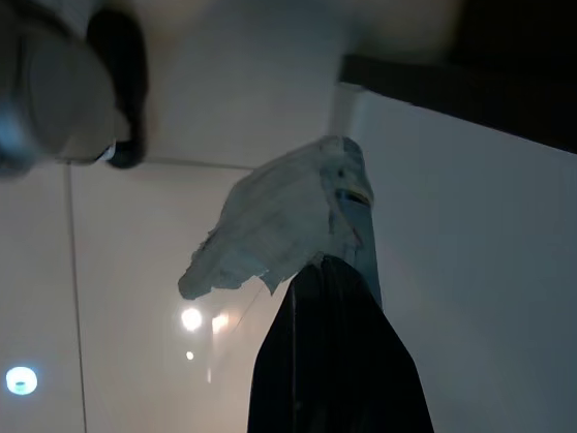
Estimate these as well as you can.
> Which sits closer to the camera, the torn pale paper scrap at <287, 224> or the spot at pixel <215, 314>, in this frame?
the torn pale paper scrap at <287, 224>
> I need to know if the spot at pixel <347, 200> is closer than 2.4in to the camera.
no
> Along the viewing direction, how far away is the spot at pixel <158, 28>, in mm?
around 563mm
